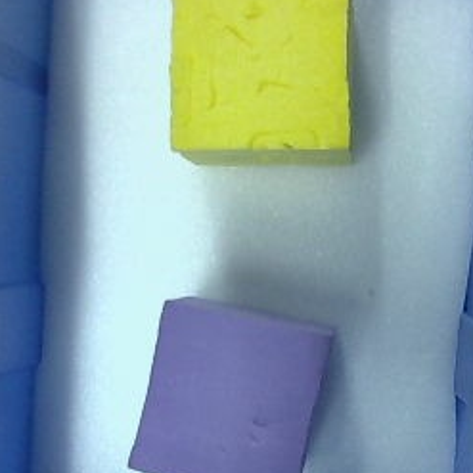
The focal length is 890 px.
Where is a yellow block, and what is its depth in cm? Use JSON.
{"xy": [263, 58], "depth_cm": 28.8}
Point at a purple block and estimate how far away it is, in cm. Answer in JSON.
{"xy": [230, 399], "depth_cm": 29.8}
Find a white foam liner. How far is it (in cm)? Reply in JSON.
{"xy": [406, 267], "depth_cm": 35.2}
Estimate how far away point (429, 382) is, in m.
0.356
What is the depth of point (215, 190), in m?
0.350
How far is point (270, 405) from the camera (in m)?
0.298
